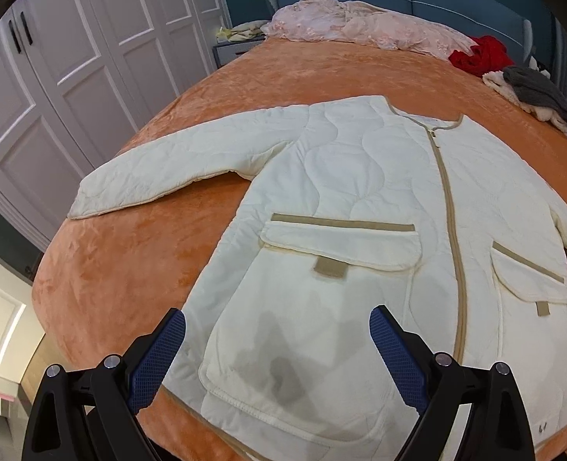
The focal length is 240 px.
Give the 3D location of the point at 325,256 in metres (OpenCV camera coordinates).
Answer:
(0.038, 0.024, 0.215)

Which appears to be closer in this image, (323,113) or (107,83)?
(323,113)

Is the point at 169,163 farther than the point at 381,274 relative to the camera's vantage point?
Yes

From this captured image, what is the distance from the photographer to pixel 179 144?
381mm

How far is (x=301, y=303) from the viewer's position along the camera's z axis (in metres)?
0.191

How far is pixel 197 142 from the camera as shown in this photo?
1.207 ft

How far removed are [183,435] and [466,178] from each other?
0.461 m

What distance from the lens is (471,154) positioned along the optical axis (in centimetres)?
29.3

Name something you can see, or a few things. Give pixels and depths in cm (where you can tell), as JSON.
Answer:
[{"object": "cream quilted jacket", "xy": [355, 225], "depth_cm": 24.2}, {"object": "orange bedspread", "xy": [129, 256], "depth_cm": 27.2}, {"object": "red garment", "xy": [479, 56]}, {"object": "white wardrobe doors", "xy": [63, 81]}]

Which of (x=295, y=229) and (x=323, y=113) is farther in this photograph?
(x=323, y=113)

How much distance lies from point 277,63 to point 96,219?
0.738 m

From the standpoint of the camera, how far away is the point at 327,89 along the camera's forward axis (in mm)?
506

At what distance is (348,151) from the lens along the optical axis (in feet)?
1.021

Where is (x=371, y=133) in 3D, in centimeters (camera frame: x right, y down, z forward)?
(13.6, -15.2, 33.5)

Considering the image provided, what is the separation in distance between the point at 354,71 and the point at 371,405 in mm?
776

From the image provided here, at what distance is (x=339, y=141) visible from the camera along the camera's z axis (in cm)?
32.5

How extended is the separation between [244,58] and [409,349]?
1.090m

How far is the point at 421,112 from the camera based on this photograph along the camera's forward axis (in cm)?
41.7
